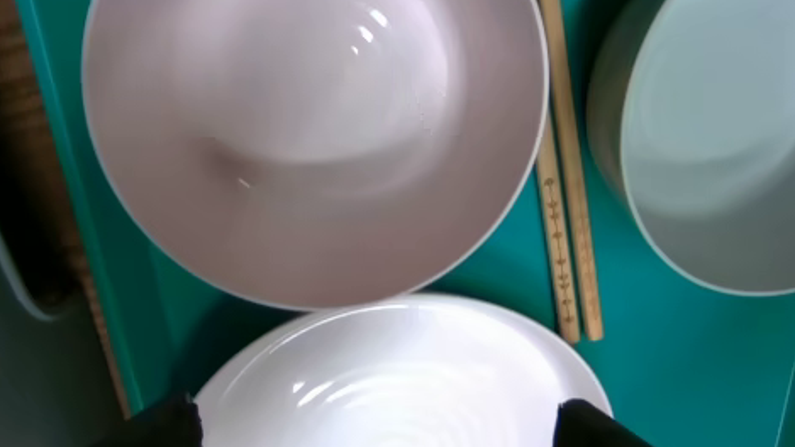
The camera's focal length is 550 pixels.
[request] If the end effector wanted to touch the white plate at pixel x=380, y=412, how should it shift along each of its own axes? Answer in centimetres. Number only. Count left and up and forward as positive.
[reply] [-0.1, -10.2, 10.5]
